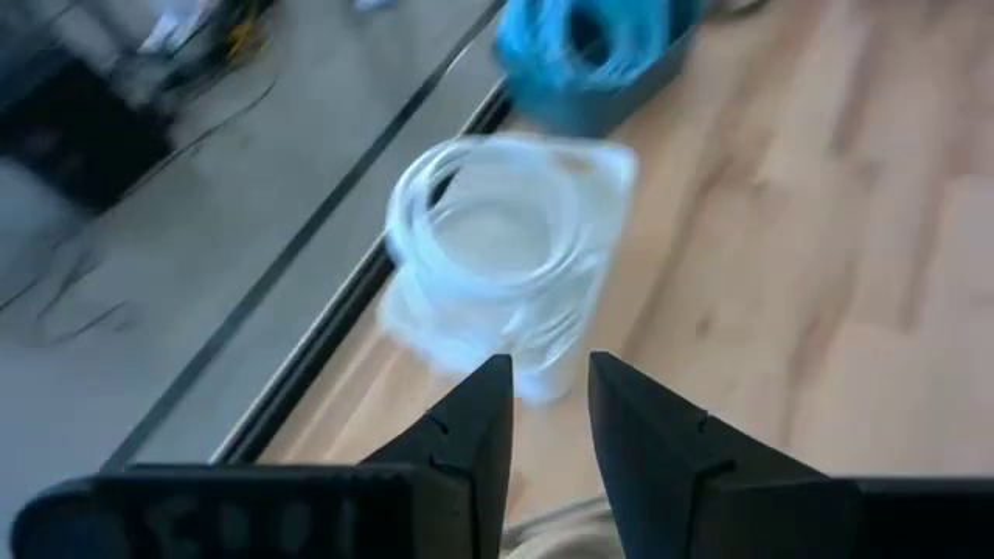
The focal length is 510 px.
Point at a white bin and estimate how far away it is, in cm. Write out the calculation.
Location: (497, 255)
Endpoints: (385, 213), (602, 283)
Size in the image = sqrt((602 - 385)^2 + (283 - 213)^2) = 228 px
Actual size ≈ 16.5 cm
Distance from the camera = focal length * actual size / size in the image = 510 * 16.5 / 228 = 36.9 cm
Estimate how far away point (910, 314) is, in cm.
34.7
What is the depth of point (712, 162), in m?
0.460
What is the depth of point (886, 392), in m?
0.325
